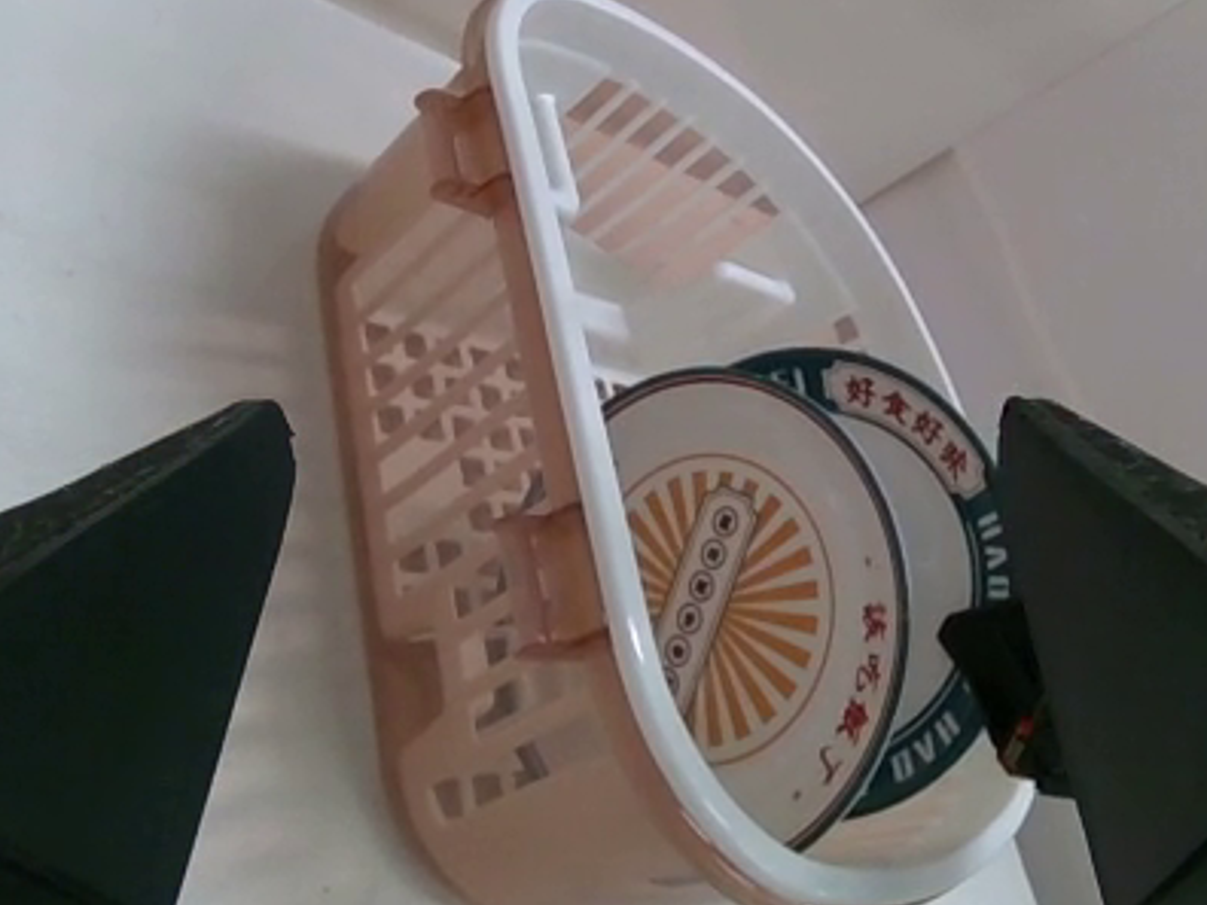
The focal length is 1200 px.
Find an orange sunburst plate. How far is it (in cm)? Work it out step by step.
Position in the image: (751, 583)
Endpoints: (727, 373), (832, 827)
Apparent size = sqrt((832 - 727)^2 + (827 - 373)^2) = 466 px
Actual size ≈ 17.3 cm
Distance = focal length * actual size / apparent size = 1200 * 17.3 / 466 = 44.5 cm
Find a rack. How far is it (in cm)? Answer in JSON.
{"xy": [461, 461], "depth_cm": 44.6}
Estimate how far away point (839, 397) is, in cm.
51.2
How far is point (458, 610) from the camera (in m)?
0.435
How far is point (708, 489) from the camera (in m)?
0.482
